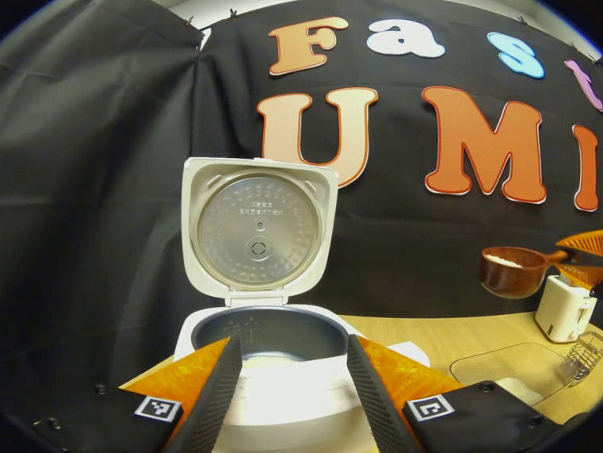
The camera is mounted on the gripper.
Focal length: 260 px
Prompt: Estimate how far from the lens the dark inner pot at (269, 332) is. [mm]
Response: Around 402 mm.

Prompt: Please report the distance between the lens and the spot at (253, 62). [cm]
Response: Around 69.1 cm.

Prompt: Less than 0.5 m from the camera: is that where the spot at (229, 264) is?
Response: Yes.

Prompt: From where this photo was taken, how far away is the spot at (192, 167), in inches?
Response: Around 12.8 in.

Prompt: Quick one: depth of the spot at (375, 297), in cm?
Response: Around 64.7 cm.

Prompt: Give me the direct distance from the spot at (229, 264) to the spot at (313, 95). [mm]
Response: Around 549 mm.

